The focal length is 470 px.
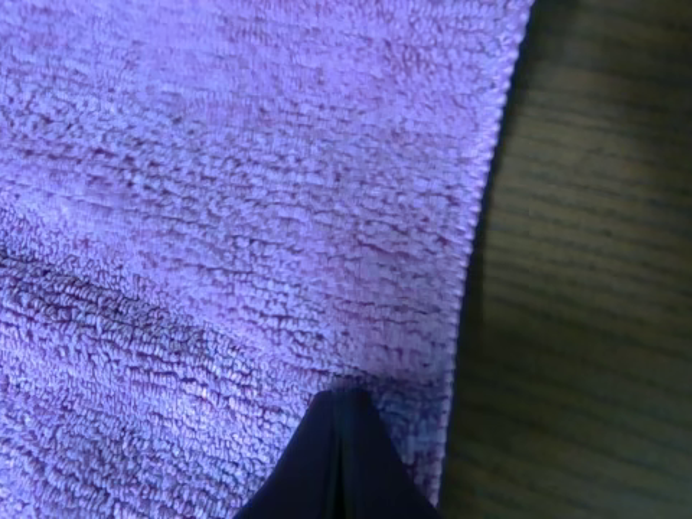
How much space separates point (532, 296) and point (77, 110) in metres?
0.11

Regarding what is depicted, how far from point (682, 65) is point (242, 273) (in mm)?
96

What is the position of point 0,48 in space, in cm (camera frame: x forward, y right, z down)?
(11.3, -8.5, -5.2)

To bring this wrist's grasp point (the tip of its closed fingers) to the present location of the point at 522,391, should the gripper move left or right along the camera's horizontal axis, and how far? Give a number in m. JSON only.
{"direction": "right", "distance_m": 0.036}

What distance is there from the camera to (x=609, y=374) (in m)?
0.09

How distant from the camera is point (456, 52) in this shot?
0.302 ft

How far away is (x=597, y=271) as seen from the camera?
9.1 cm

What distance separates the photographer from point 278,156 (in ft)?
0.32

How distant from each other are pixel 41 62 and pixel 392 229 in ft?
0.31

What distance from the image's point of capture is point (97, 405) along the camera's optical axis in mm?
102

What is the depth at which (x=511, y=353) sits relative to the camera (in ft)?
0.31

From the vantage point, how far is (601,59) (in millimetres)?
93

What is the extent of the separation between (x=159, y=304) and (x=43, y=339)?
0.098ft

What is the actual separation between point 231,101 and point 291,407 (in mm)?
66

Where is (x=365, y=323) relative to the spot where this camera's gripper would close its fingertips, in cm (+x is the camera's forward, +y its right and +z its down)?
(-0.2, 0.5, -2.2)

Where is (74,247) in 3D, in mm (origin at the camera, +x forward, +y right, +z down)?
(105, -62, -3)

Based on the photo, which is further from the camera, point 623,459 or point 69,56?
point 69,56

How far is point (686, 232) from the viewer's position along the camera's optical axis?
0.291 feet

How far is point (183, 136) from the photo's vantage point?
0.10 metres

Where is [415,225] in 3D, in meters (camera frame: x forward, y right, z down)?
(0.092, 0.014, -0.007)

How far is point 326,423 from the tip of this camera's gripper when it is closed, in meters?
0.02

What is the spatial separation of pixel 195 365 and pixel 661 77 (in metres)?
0.11
